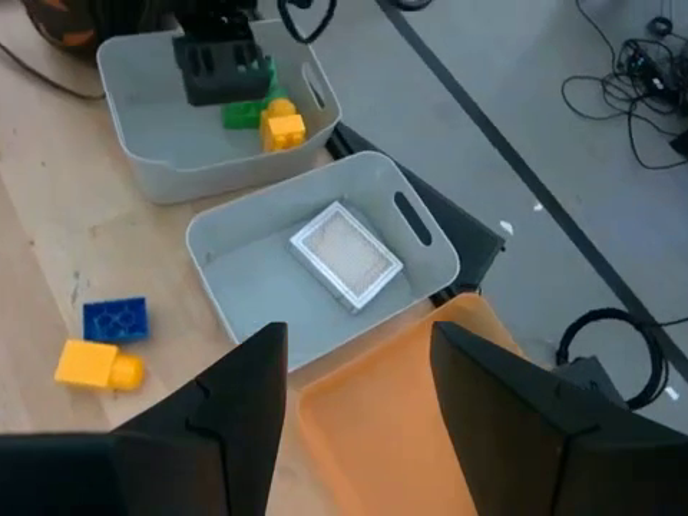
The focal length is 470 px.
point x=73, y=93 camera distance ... 45.0 centimeters
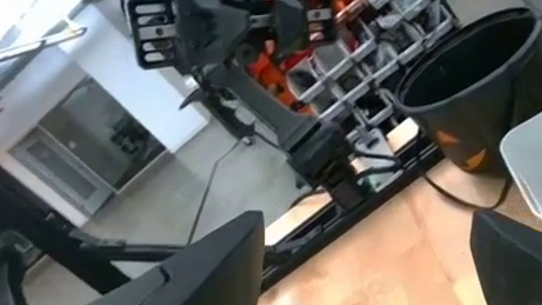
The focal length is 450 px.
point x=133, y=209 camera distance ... 543.7 centimeters
